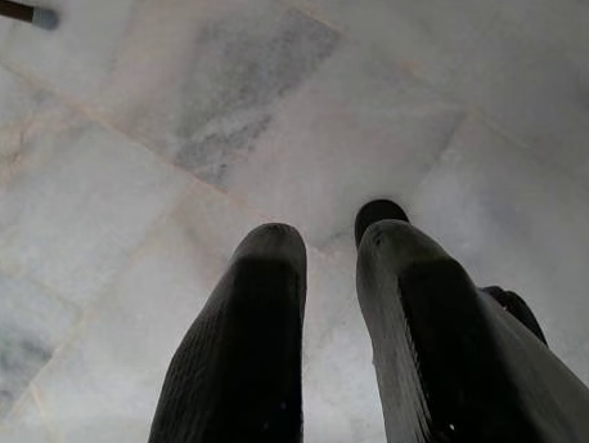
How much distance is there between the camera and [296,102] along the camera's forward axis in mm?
673

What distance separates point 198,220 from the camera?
69.2 cm

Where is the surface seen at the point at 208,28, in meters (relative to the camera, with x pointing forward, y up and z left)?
(0.684, 0.258, 0.115)

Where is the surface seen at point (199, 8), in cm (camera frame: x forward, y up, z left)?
(68.5, 28.7, 12.7)

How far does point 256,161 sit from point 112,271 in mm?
248

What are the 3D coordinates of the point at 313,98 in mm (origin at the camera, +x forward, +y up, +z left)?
(671, 161, -24)

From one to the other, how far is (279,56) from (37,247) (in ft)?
1.398

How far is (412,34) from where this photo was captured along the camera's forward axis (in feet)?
2.156

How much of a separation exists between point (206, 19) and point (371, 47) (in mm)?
223

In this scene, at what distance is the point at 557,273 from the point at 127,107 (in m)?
0.597

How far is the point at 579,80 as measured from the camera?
637 millimetres

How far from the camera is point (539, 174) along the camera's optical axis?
642mm

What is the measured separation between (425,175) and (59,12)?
550 mm

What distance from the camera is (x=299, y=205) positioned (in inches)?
26.63

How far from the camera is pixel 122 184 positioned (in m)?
0.703

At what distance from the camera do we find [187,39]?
27.07 inches

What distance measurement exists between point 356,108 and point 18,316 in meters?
0.548

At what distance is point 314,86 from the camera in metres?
0.671
